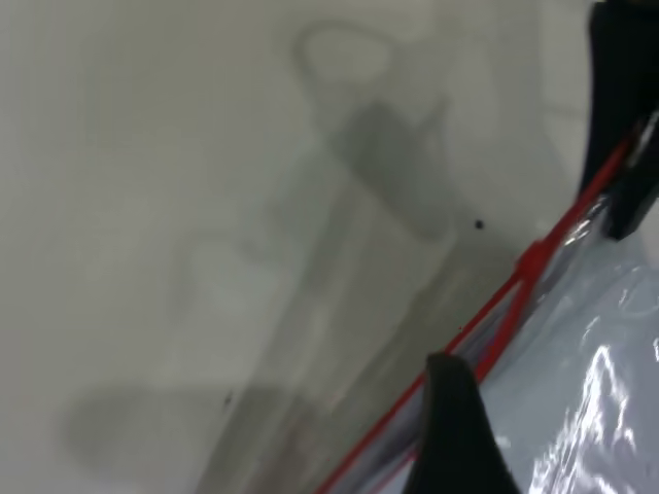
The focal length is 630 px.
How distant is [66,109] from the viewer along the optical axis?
0.927 feet

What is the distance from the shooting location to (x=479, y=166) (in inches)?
12.50

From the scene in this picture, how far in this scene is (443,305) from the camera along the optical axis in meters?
0.295

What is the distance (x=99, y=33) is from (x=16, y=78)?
0.042 m

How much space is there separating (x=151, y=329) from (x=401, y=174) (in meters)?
0.137

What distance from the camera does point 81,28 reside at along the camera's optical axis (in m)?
0.293

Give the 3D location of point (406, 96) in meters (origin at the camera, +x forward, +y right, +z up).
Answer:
(0.319, 0.035, 0.080)

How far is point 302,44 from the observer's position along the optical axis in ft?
1.031

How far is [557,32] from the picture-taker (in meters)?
0.349

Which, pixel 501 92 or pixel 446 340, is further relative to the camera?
pixel 501 92

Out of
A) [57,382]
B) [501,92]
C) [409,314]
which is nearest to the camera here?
[57,382]

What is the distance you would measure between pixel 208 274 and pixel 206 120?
0.073 meters

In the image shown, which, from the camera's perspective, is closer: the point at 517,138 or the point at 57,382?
the point at 57,382

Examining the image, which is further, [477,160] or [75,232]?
[477,160]

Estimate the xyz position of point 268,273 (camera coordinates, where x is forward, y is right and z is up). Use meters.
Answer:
(0.283, -0.031, -0.008)

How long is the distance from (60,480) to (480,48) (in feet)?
0.927

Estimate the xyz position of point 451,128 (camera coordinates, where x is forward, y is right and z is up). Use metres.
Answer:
(0.320, 0.058, 0.064)

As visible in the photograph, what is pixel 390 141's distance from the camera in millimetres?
311

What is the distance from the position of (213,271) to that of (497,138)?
15.9cm

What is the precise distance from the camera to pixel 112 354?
0.261m

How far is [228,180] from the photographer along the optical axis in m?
0.290

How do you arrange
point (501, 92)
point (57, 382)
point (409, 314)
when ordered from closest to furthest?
point (57, 382), point (409, 314), point (501, 92)

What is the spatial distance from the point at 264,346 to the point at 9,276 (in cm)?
10.8
